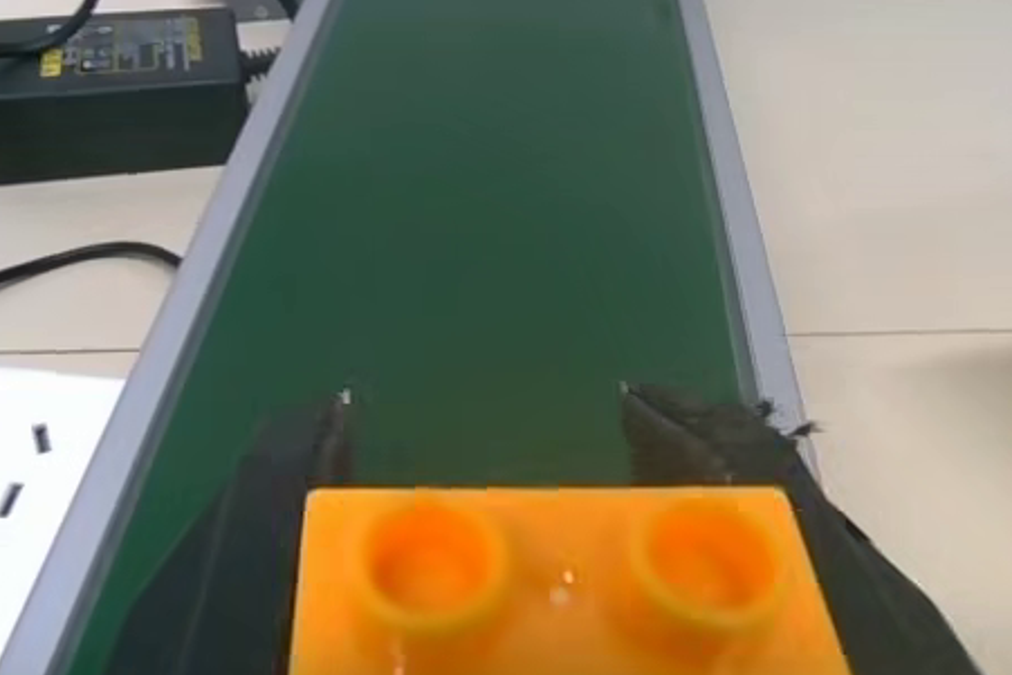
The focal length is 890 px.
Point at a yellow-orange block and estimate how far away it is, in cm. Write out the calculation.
Location: (557, 667)
Endpoints: (290, 672), (849, 672)
Span in pixels = 849 - 290 = 559 px
Actual span ~ 3.6 cm
Depth = focal length * actual span / span in pixels = 890 * 3.6 / 559 = 5.7 cm
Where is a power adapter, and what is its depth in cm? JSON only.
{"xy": [142, 90], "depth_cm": 27.9}
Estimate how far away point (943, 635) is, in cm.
6.6
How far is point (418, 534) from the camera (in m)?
0.062
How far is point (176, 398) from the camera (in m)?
0.128
